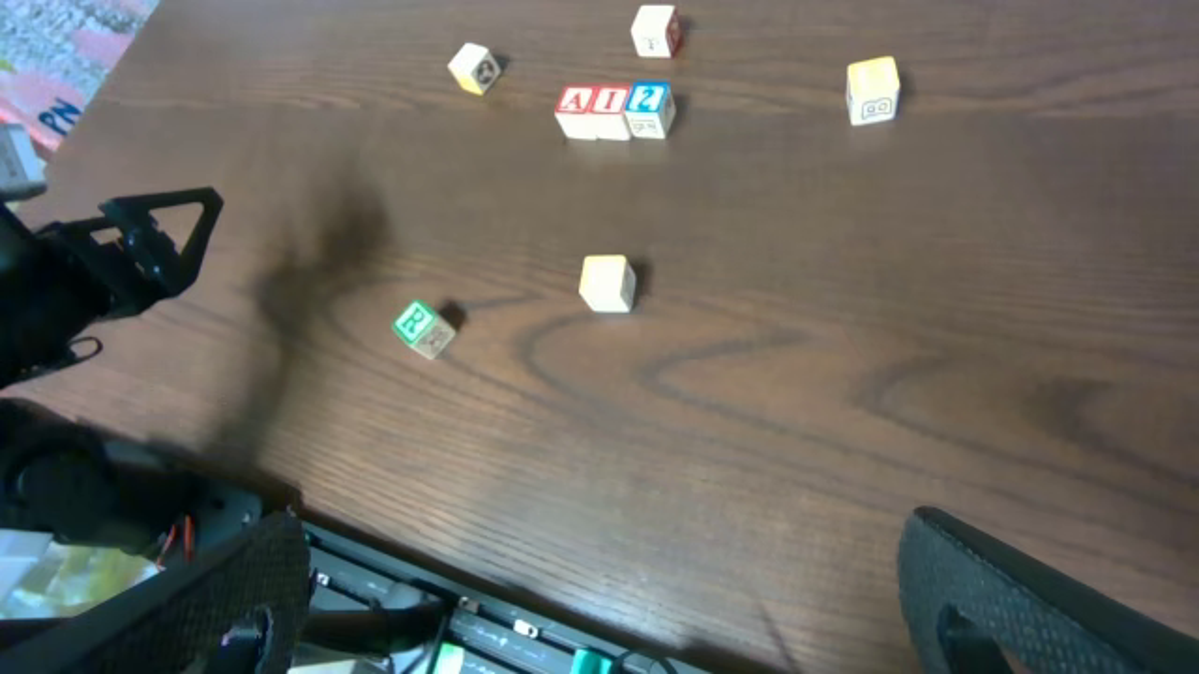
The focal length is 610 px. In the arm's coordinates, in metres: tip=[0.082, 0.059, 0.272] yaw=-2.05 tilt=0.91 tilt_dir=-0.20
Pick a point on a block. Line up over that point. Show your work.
Block: pixel (872, 77)
Where the gripper would land: (761, 599)
Gap right in the picture ≈ 0.110 m
Gap up in the picture ≈ 0.328 m
Picture right, in the arm's axes = (cos(yaw), sin(yaw)) = (cos(-2.05), sin(-2.05)) = (-0.461, -0.887)
Picture up, in the arm's axes = (-sin(yaw), cos(yaw)) = (0.887, -0.461)
Move = gap right × picture right + gap up × picture up = 0.110 × (-0.461, -0.887) + 0.328 × (0.887, -0.461) = (0.240, -0.249) m
Target = tip + move = (0.082, 0.059) + (0.240, -0.249) = (0.322, -0.190) m
Distance to move = √(0.240² + (-0.249)²) = 0.346 m
Lined up before the move (within 0.02 m)? 0.346 ≥ 0.02, so no
